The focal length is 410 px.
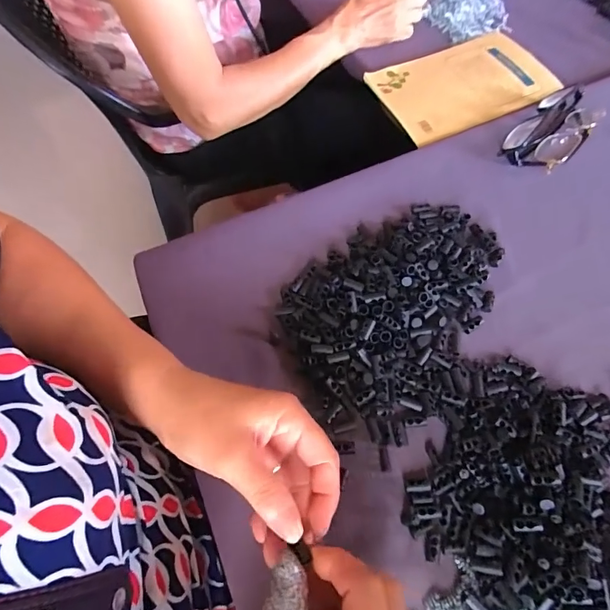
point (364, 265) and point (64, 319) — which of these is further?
point (364, 265)

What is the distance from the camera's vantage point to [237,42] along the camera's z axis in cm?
64.0

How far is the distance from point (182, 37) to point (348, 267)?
1.064ft

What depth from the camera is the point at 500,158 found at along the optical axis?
1.459ft

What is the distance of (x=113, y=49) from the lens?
55.7 centimetres

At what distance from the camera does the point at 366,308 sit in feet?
1.14

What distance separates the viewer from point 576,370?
0.34 metres

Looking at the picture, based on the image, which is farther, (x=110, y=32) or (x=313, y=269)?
(x=110, y=32)

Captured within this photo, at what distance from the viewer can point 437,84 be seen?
0.51 metres

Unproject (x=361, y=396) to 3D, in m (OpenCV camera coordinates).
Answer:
(0.045, 0.072, 0.318)

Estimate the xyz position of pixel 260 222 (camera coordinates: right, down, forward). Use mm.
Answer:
(-45, -84, 410)

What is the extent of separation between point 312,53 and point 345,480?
0.52m

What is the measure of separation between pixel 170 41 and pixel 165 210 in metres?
0.40

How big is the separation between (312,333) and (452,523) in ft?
0.56

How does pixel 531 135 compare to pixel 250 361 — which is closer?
pixel 250 361

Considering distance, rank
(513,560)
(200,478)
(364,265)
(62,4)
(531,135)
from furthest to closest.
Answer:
1. (62,4)
2. (531,135)
3. (364,265)
4. (200,478)
5. (513,560)

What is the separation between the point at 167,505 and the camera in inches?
11.30

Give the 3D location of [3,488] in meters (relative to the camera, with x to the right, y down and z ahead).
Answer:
(-0.131, 0.080, 0.176)

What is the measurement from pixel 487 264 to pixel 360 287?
0.414 ft

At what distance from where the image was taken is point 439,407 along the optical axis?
318 millimetres

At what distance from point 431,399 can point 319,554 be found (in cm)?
14.6

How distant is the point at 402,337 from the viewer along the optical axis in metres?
0.34

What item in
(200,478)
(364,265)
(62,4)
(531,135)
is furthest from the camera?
(62,4)
